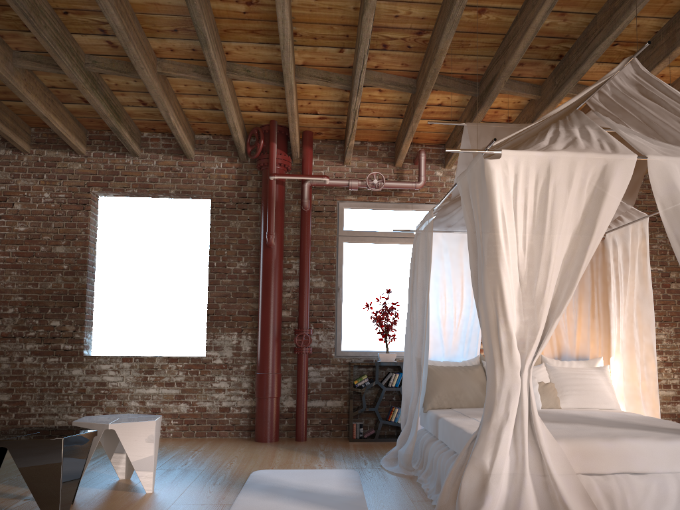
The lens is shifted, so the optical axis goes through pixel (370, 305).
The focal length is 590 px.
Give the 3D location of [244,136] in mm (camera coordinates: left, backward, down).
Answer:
(1356, -6345, -1833)

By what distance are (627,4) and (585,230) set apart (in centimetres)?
181

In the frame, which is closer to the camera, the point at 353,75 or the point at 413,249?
the point at 353,75

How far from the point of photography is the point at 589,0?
421 cm

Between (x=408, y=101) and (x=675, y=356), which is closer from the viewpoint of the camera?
(x=408, y=101)

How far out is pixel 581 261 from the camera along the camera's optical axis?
3193 millimetres

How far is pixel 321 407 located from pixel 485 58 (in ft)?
12.7

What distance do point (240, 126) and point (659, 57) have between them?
3843 mm

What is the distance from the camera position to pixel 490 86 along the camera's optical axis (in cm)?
503

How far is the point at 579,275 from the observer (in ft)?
10.4

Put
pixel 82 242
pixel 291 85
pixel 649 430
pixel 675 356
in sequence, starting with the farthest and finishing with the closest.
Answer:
1. pixel 675 356
2. pixel 82 242
3. pixel 291 85
4. pixel 649 430

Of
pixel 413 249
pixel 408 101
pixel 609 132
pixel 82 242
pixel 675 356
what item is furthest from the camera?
pixel 675 356

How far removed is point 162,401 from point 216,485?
8.02 feet

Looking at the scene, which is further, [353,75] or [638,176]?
[353,75]

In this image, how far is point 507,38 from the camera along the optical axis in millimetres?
4589

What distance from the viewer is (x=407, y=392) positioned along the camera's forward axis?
17.4 ft

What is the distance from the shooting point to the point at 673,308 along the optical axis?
22.8ft

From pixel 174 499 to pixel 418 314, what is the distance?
7.77ft

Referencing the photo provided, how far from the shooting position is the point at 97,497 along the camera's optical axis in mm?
3855

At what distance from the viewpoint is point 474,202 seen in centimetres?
343

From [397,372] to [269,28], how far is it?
373 cm

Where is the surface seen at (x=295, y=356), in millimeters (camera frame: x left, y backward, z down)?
(821, -6518, 563)

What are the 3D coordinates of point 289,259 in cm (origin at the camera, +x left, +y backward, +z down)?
(90, -659, -51)
